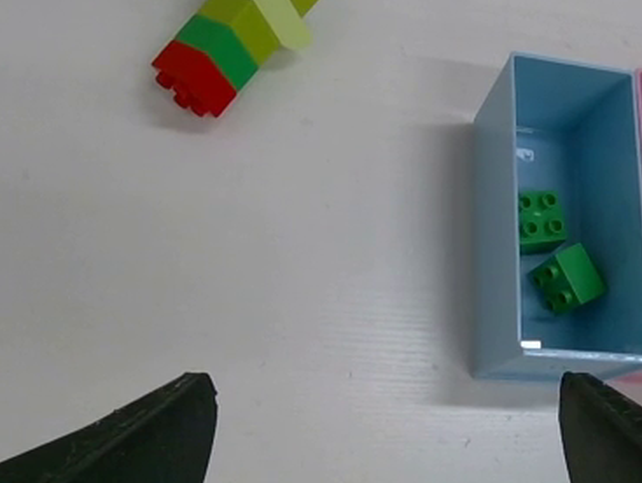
Depth to point (550,401), please. (Unit: inches) Roughly is fine. Digits only.
Answer: 15
camera to point (259,221) distance pls
(Unit: inches) Roughly is fine. Digits only.
Answer: 15
depth from camera for point (303,291)
(Unit: inches) Roughly is fine. Digits only.
Answer: 15
How far is it from point (174,175) over to point (497,97) in inches? Roughly is fine. Digits only.
Answer: 7
Point (144,102) — depth in inches? Roughly is fine. Digits only.
Answer: 16
